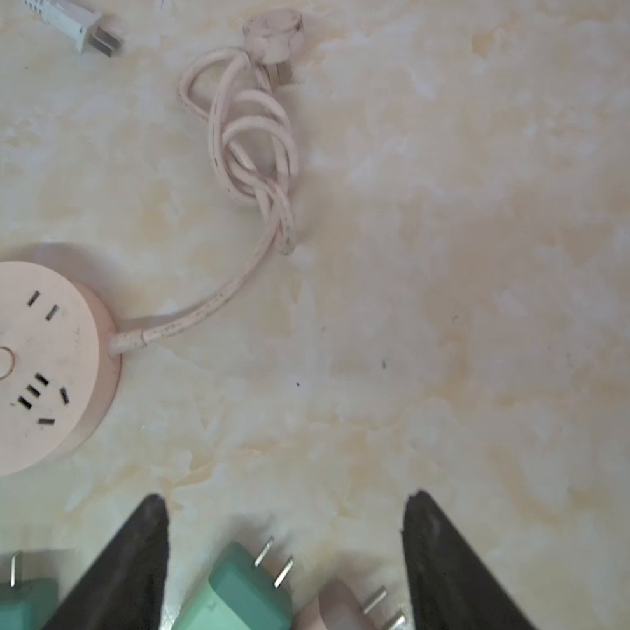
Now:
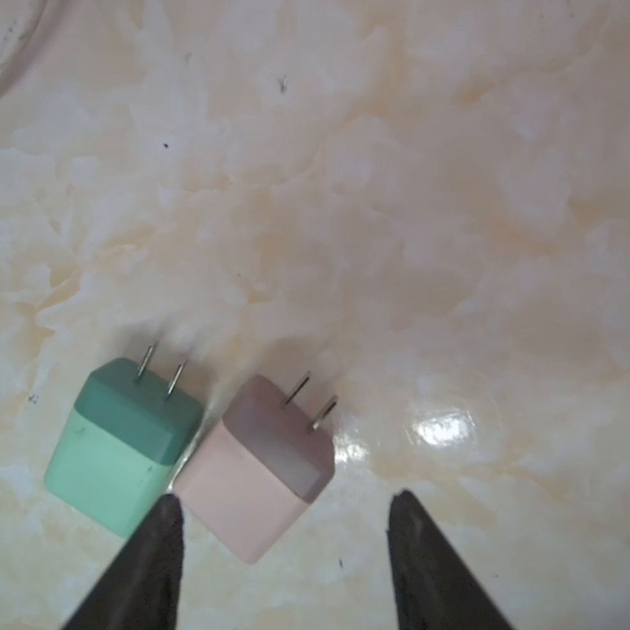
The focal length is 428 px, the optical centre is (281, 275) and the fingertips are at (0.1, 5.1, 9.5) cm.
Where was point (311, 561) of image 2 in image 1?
out of view
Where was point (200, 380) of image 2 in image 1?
[291, 573]
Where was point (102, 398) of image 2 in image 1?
[234, 580]
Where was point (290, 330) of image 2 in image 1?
[365, 545]
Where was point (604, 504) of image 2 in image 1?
out of view
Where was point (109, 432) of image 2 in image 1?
[234, 611]
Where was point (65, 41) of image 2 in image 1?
[242, 298]
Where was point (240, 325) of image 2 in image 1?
[329, 533]
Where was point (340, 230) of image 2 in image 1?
[411, 474]
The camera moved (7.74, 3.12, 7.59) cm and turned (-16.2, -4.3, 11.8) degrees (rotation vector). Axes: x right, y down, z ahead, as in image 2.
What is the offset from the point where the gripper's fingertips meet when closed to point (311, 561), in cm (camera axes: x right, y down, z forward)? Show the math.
In image 1: out of view, so can't triangulate
Depth by eye ≈ 17.2 cm
Right of the camera ≈ 1.2 cm
Down from the camera ≈ 10.7 cm
Offset = (right, down, depth) − fingertips = (1.2, 10.7, 17.2) − (0.1, 5.1, 9.5) = (1.1, 5.6, 7.7) cm
If I closed now, would that point be between the fingertips? no
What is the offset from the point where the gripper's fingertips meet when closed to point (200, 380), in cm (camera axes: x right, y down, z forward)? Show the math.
In image 1: (291, 573)
Lens distortion: small
Corrected for the turn = (291, 573) rotated by (16.2, 4.3, -11.8) degrees = (362, 412)
Shift in x = 362 − 200 = 162 px
Pixels from centre = 362 − 281 = 81 px
Depth = (focal length × move right − pixels from centre × move ahead) ÷ shift = (428 × 7.74 − 81 × 7.59) ÷ 162 = (3312.72 − 614.79) ÷ 162 = 2697.93 ÷ 162 = 16.7 cm
Right of the camera ≈ -3.1 cm
Down from the camera ≈ 3.8 cm
Offset = (right, down, depth) − fingertips = (-3.1, 3.8, 16.7) − (0.1, 5.1, 9.5) = (-3.2, -1.3, 7.2) cm
If I closed now, would that point be between the fingertips? no
